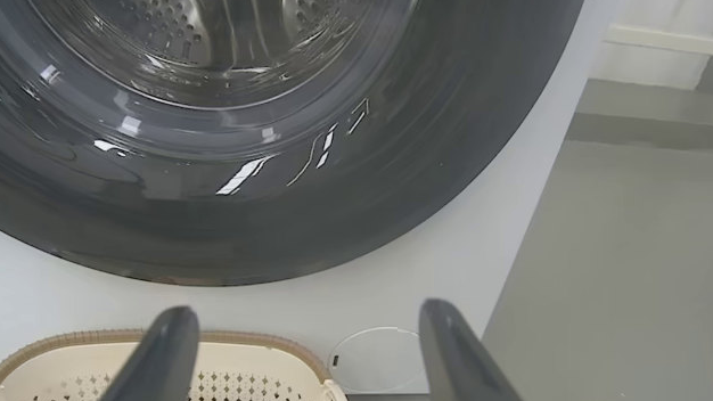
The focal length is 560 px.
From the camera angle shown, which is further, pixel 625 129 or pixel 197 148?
pixel 625 129

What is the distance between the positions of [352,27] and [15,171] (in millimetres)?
254

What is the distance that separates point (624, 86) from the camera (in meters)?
1.467

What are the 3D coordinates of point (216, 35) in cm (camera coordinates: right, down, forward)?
(-10.3, -12.1, 41.6)

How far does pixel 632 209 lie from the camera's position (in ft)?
3.532

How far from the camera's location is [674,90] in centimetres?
148.5

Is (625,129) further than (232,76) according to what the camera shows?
Yes

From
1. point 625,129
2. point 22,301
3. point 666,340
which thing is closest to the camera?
point 22,301

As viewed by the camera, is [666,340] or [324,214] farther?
[666,340]

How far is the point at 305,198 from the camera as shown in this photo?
0.413 meters

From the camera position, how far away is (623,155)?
127.6 centimetres

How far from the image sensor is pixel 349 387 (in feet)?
1.979

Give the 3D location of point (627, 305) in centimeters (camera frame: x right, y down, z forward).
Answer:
(39.3, 15.5, 83.7)

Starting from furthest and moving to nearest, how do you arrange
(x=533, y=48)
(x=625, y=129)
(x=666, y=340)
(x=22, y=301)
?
1. (x=625, y=129)
2. (x=666, y=340)
3. (x=22, y=301)
4. (x=533, y=48)

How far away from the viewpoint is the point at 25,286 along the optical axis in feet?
1.500

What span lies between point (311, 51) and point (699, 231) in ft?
3.004

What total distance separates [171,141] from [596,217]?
2.764 feet

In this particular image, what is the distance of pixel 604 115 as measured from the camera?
1.280 m

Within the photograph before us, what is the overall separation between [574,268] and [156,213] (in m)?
0.695

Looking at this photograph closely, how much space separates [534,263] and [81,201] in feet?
2.264

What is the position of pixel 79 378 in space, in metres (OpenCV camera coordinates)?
(-0.250, 0.162, 0.489)

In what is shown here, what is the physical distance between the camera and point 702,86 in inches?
59.71

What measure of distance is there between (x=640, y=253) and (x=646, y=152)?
44.1 centimetres
